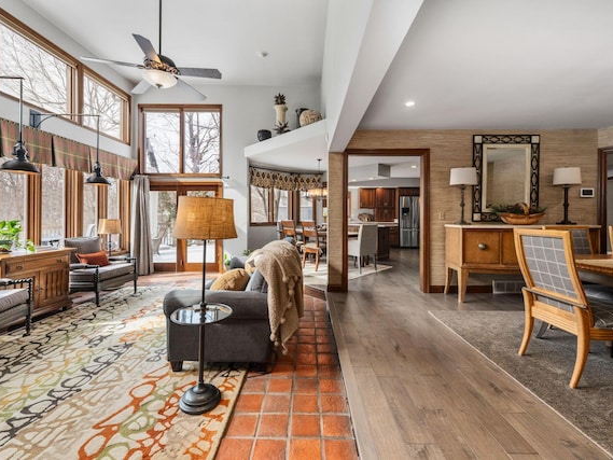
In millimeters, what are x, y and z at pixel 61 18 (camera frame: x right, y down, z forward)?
(-3527, -3042, 4334)

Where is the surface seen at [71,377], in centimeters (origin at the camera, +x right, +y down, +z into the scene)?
(-175, 110, 224)

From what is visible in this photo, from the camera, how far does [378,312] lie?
3.46 m

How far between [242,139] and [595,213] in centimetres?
610

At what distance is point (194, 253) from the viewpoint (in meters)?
6.59

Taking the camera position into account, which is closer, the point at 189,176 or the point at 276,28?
the point at 276,28

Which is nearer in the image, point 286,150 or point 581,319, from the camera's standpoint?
point 581,319

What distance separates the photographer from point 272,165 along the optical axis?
23.5 ft

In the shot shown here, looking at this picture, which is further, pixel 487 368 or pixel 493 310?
pixel 493 310

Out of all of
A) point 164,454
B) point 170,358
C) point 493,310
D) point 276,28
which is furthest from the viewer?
point 276,28

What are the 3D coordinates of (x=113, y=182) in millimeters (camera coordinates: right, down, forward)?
(-3821, -938, 5954)

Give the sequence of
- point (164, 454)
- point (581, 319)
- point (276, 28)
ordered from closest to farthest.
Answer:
point (164, 454) → point (581, 319) → point (276, 28)

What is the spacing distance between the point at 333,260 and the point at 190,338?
8.18ft

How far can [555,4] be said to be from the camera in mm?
1845

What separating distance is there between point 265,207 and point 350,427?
6000 mm

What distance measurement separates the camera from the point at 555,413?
5.50 ft

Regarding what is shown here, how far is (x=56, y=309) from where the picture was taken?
3767 millimetres

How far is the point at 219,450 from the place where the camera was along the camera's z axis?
1523 millimetres

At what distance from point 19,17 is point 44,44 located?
403 millimetres

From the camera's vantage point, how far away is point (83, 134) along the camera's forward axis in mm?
4963

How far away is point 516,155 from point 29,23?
699 centimetres

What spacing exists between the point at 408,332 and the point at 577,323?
1.29 metres

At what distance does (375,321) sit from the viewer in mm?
3184
